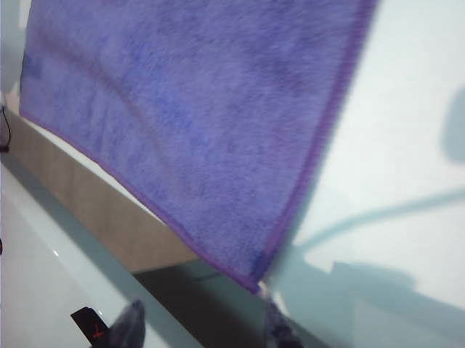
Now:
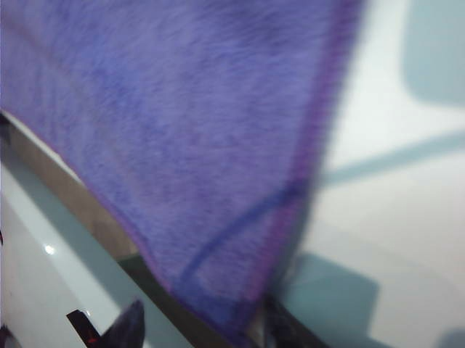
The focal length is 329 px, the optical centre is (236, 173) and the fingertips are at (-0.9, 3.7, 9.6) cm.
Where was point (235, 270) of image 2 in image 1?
[259, 233]
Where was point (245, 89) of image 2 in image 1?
[275, 116]
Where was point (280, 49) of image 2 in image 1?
[301, 94]
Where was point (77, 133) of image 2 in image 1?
[124, 145]
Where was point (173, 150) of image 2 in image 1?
[214, 156]
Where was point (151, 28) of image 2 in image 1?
[208, 74]
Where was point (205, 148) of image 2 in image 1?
[240, 155]
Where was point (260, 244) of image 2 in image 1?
[279, 214]
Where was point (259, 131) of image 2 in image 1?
[281, 143]
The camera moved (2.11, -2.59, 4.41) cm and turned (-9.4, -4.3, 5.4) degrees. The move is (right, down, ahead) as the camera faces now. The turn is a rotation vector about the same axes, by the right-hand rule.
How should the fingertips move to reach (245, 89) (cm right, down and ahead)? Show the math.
Same point in image 1: (275, 116)
Lens distortion: small
Corrected for the turn = (275, 116) rotated by (9.4, 4.3, -5.4) degrees = (294, 52)
Parallax in x = 294 - 245 = 49 px
Pixels from centre = 294 - 236 = 58 px
Depth = (focal length * move right - pixels from centre * move ahead) / parallax = (329 * 2.11 - 58 * 4.41) / 49 = (694.19 - 255.78) / 49 = 438.41 / 49 = 8.9 cm
Right of the camera = (x - centre x) * depth / focal length = (245 - 236) * 8.9 / 329 = 0.2 cm
Down from the camera = (y - centre y) * depth / focal length = (89 - 173) * 8.9 / 329 = -2.3 cm
Offset = (right, down, depth) - fingertips = (0.2, -2.3, 8.9) - (-0.9, 3.7, 9.6) = (1.1, -6.0, -0.7) cm
Between the fingers? no
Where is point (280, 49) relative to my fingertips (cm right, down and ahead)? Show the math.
Same point in image 1: (301, 94)
Lens distortion: small
Corrected for the turn = (301, 94) rotated by (9.4, 4.3, -5.4) degrees = (321, 24)
Parallax in x = 321 - 280 = 41 px
Pixels from centre = 321 - 236 = 85 px
Depth = (focal length * move right - pixels from centre * move ahead) / parallax = (329 * 2.11 - 85 * 4.41) / 41 = (694.19 - 374.85) / 41 = 319.34 / 41 = 7.8 cm
Right of the camera = (x - centre x) * depth / focal length = (280 - 236) * 7.8 / 329 = 1.0 cm
Down from the camera = (y - centre y) * depth / focal length = (49 - 173) * 7.8 / 329 = -2.9 cm
Offset = (right, down, depth) - fingertips = (1.0, -2.9, 7.8) - (-0.9, 3.7, 9.6) = (1.9, -6.6, -1.8) cm
Between the fingers? no
